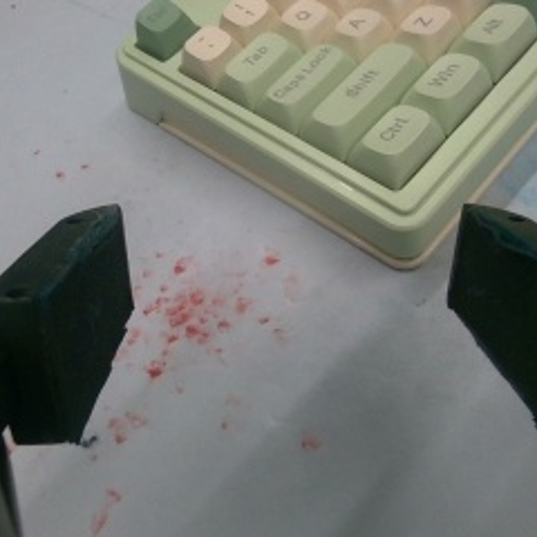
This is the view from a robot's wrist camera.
### If this photo were cut into a left photo and a right photo, which one, right or left, would the keyboard at pixel [370, 104] mostly be missing from?
left

### After the wrist spins the camera 180 degrees about its viewing axis, where does the Ctrl key at pixel [403, 139] appear, right or left?
left

### Which way, left or right, should you tell someone standing behind the camera and facing the same way to turn so the Ctrl key at pixel [403, 139] is straight ahead?
right

